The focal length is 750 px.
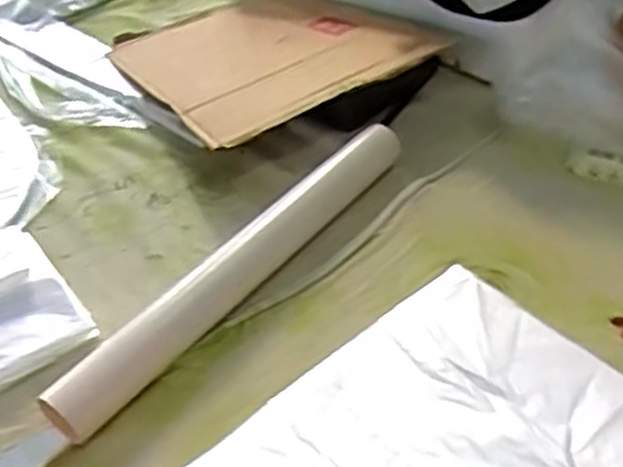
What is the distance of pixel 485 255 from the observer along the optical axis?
59.2 cm

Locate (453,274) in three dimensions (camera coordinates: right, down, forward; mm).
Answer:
(108, 32, 570)

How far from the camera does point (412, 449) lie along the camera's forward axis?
456 millimetres

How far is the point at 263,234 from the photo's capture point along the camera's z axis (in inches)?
23.21

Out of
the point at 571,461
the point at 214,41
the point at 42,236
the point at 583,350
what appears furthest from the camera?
the point at 214,41

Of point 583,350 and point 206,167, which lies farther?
point 206,167

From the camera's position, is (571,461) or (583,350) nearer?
(571,461)

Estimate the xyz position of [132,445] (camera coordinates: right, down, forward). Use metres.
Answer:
(-0.116, 0.138, 0.482)

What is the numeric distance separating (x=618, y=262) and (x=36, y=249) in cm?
46.1

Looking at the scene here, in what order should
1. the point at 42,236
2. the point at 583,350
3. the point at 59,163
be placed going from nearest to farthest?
1. the point at 583,350
2. the point at 42,236
3. the point at 59,163

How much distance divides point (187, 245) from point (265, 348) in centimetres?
13.4

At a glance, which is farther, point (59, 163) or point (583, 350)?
point (59, 163)

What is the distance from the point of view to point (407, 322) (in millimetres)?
538

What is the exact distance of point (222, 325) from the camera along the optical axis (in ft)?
1.806

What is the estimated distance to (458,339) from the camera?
52.0 centimetres

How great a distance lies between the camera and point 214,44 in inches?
32.96

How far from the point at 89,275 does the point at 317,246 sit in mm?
187

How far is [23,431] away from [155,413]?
87mm

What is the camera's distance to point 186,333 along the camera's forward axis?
1.751 ft

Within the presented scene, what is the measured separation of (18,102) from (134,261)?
30.3cm

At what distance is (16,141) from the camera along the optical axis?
2.476 feet

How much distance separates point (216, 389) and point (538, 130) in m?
0.373

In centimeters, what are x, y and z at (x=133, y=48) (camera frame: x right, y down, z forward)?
(-21.0, -21.8, 91.5)
